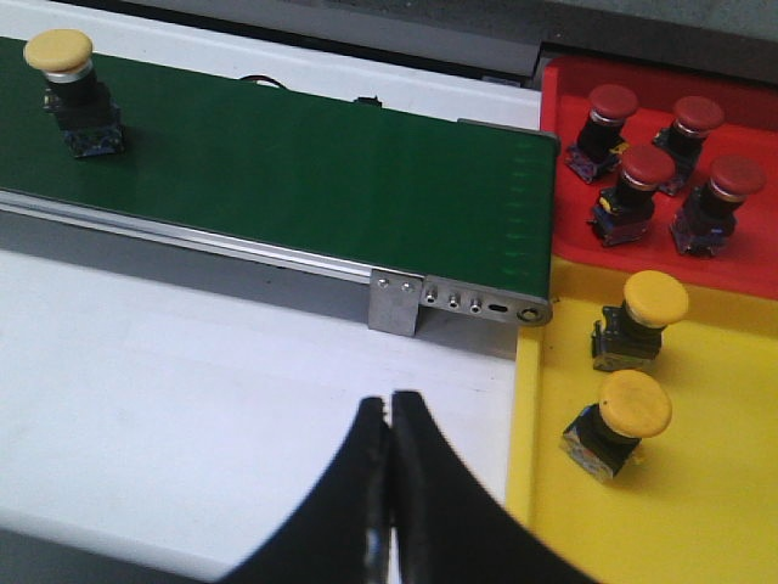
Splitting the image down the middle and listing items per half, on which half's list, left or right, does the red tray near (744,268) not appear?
left
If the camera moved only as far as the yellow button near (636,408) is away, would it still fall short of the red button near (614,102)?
yes
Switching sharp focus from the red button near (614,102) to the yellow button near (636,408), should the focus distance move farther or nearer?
nearer
